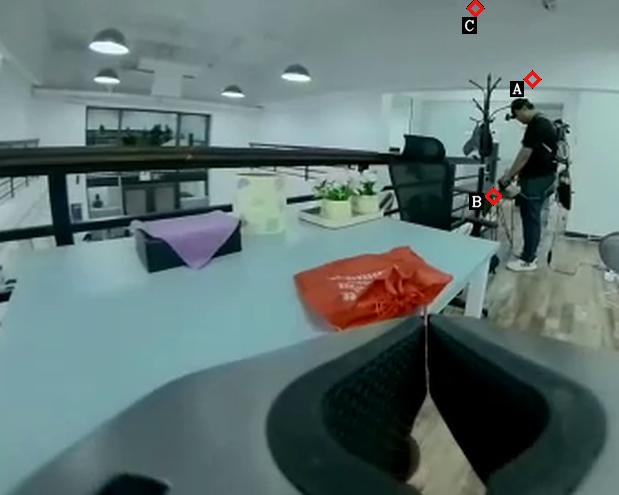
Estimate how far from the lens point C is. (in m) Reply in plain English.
Estimated at 2.57 metres.

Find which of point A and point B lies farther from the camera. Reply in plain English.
Point A.

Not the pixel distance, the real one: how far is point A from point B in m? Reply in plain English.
My estimate is 2.30 metres.

